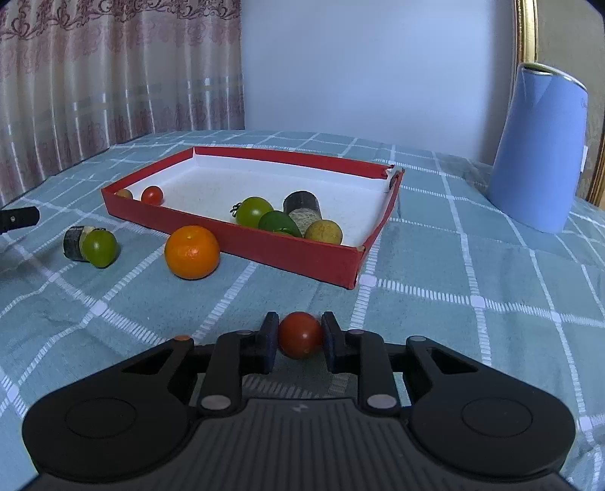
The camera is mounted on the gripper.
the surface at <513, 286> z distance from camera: 0.196 meters
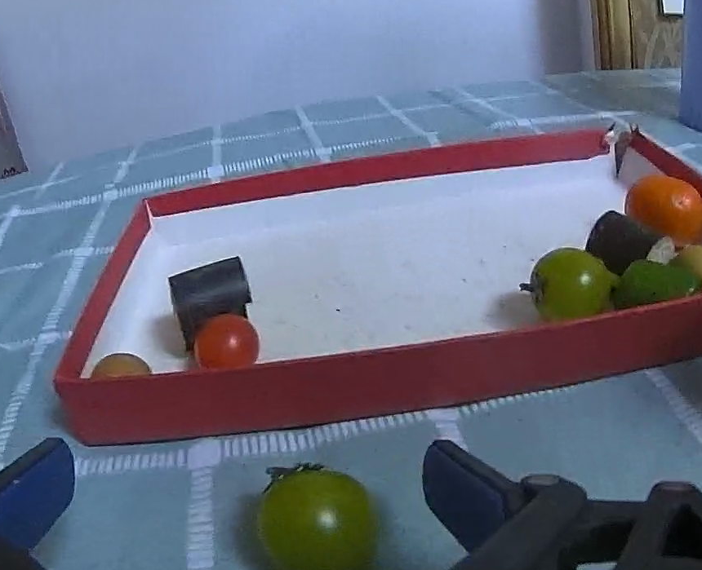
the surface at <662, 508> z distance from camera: 0.085 meters
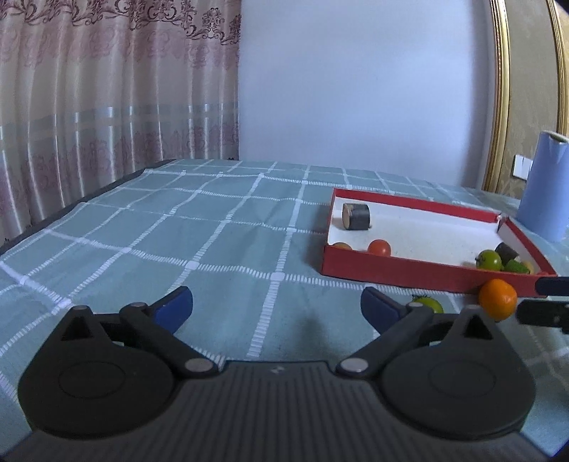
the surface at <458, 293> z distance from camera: 0.221 meters
